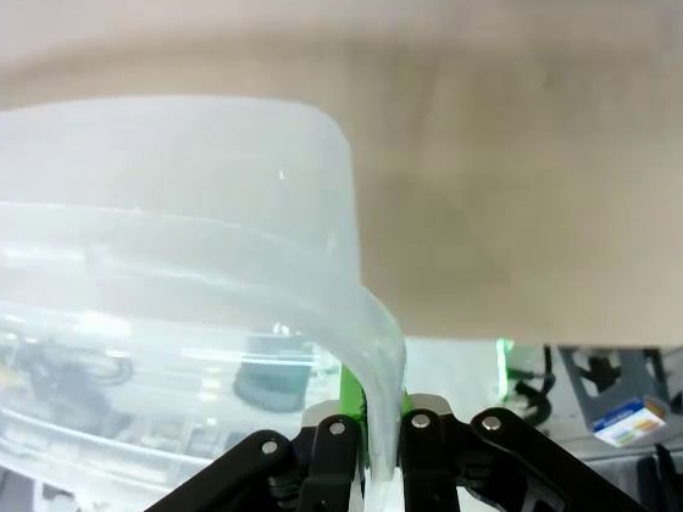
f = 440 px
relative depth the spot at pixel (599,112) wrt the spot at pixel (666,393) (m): -0.980
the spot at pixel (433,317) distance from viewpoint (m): 0.272
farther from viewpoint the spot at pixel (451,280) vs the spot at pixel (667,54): spot at pixel (451,280)
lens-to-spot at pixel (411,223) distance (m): 0.226
